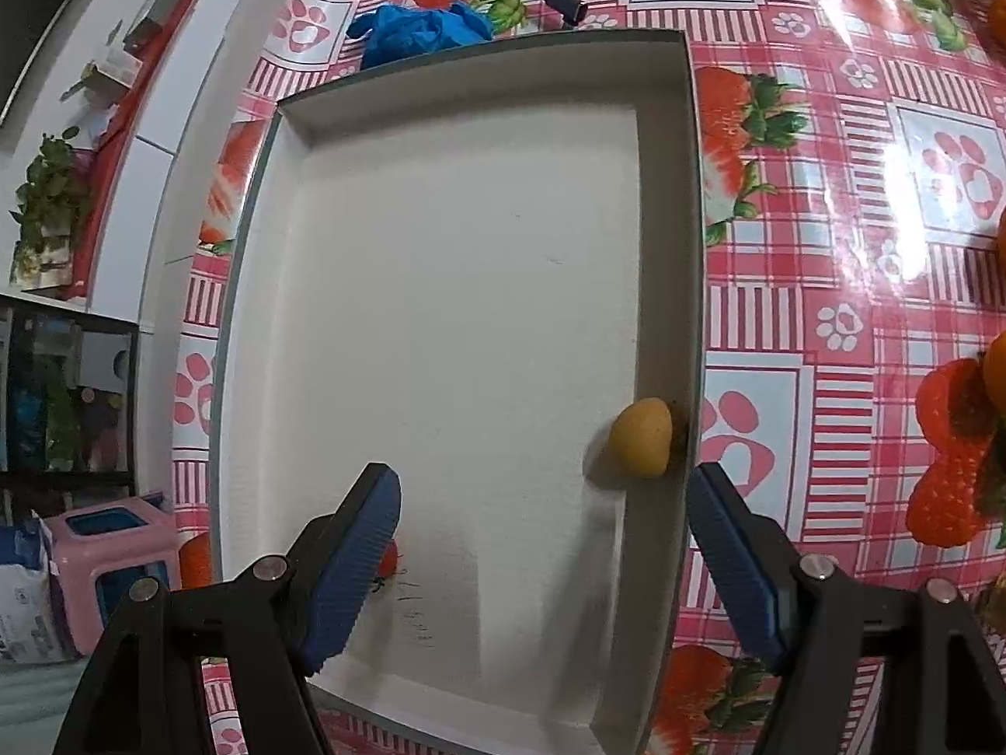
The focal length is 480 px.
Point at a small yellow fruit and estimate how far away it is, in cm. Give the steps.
Location: (641, 438)
Endpoints: (635, 477), (646, 398)
Apparent span = √((646 − 635)² + (477 − 398)²) = 80 px
Real span ≈ 2.8 cm
Depth = focal length × real span / apparent span = 480 × 2.8 / 80 = 16.8 cm
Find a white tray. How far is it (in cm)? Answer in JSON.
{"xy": [468, 284], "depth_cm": 21.0}
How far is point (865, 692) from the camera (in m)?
0.14
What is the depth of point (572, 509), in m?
0.18
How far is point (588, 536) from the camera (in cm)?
17.7
